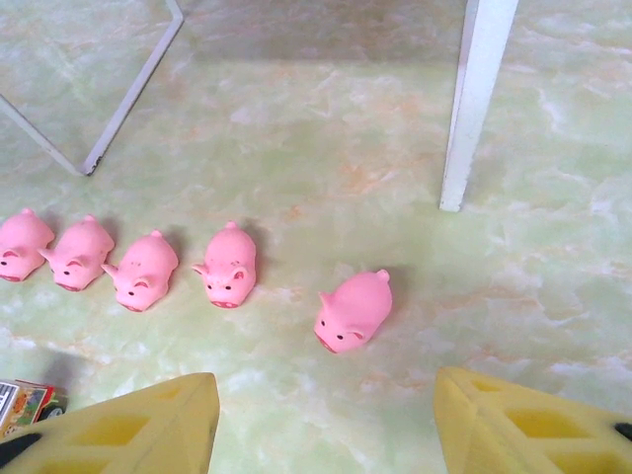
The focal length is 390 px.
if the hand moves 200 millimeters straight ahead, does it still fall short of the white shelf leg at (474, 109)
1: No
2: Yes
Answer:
1
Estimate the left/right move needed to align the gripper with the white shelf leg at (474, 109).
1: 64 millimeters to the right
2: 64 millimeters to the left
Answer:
1
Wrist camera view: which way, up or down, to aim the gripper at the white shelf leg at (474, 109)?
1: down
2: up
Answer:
2
